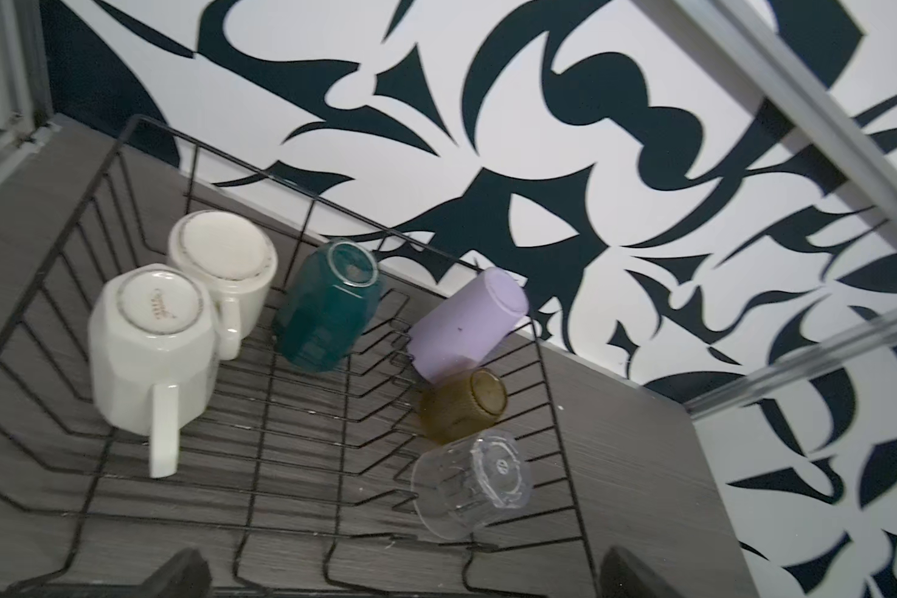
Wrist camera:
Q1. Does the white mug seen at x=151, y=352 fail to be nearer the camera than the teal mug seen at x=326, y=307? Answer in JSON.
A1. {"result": "no"}

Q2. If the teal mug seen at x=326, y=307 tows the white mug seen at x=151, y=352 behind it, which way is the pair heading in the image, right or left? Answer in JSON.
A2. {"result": "right"}

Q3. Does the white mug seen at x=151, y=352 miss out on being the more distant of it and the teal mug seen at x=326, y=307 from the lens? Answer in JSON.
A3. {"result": "yes"}

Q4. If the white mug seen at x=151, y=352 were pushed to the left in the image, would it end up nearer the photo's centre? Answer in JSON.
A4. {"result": "no"}

